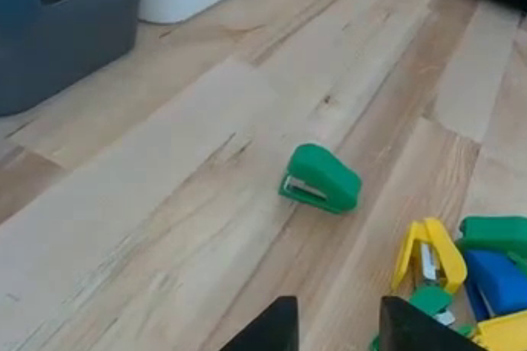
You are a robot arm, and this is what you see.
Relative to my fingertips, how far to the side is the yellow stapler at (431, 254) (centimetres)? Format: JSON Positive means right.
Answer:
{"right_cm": 5.1}
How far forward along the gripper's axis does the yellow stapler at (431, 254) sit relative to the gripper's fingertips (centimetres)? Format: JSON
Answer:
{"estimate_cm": 11.1}
